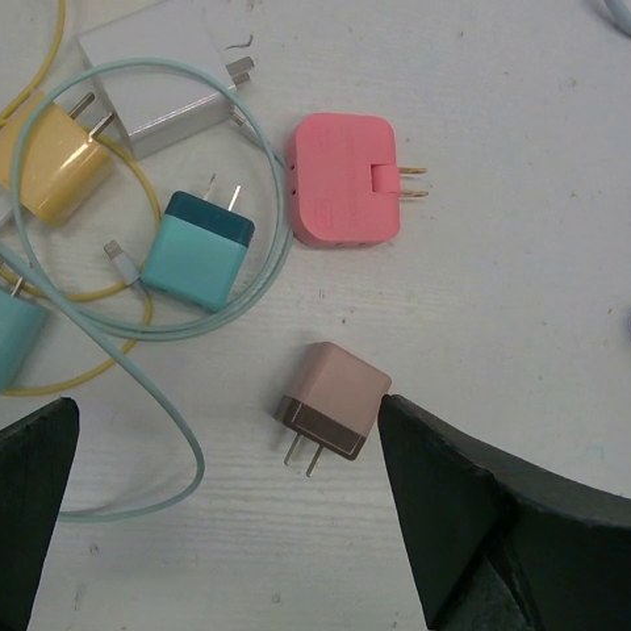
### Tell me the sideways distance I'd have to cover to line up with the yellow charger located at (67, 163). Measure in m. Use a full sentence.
The TCP must translate sideways to align with the yellow charger located at (67, 163), by 0.073 m left.

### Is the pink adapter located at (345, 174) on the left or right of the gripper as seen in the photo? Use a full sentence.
To bring the tool in line with the pink adapter located at (345, 174), nudge it right.

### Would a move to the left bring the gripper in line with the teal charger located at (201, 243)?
Yes.

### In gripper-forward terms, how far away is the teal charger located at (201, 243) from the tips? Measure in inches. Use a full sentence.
Moving straight along its axis, the tool tip reaches the level of the teal charger located at (201, 243) after 3.8 in.

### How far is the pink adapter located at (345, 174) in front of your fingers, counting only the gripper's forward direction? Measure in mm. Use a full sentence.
The forward offset of the pink adapter located at (345, 174) from the gripper's fingertips along the approach axis is 141 mm.

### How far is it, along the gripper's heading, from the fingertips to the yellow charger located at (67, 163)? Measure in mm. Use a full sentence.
Moving straight along its axis, the tool tip reaches the level of the yellow charger located at (67, 163) after 115 mm.

